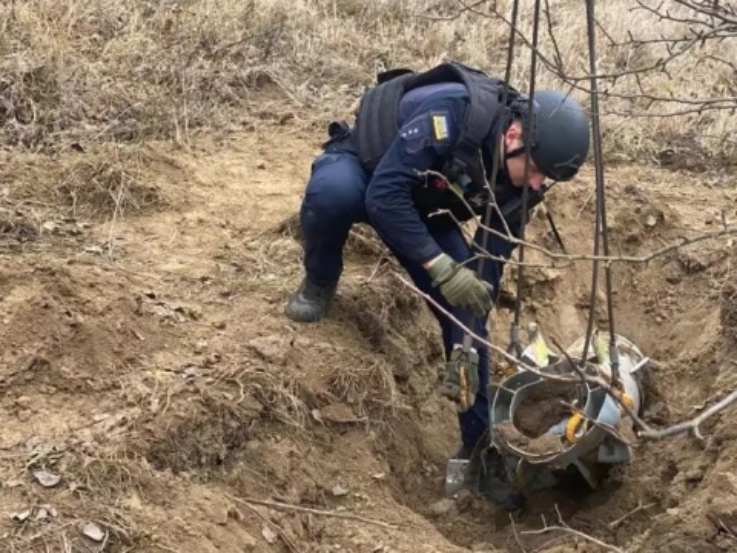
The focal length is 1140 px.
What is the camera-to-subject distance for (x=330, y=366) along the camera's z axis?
14.6ft

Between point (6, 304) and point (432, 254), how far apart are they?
1536mm

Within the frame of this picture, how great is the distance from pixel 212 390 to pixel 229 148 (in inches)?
98.4

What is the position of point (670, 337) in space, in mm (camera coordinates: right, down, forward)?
(1416, 285, 5326)

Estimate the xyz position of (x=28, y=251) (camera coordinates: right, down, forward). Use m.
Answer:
(-1.44, -0.11, 4.91)

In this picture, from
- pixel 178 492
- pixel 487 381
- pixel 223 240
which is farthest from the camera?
pixel 223 240

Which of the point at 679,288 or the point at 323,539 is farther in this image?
the point at 679,288

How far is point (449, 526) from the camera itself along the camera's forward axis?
4.39m

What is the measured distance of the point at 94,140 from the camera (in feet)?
19.7

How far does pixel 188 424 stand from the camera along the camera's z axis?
12.9 ft

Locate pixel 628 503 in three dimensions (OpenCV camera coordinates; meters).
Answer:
(0.98, 0.85, 4.29)

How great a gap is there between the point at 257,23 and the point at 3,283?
367 centimetres

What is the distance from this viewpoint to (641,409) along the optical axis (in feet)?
15.1

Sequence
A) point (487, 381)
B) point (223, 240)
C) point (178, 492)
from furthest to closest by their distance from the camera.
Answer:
point (223, 240), point (487, 381), point (178, 492)

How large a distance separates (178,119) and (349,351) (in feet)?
7.67

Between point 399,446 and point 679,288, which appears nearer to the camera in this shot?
point 399,446

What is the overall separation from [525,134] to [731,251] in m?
1.99

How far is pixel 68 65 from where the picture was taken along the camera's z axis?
649cm

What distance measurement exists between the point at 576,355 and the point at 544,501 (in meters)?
0.61

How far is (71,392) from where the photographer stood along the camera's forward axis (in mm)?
3959

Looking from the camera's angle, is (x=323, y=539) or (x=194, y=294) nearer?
(x=323, y=539)

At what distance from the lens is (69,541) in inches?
129

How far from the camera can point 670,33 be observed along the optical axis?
29.2ft
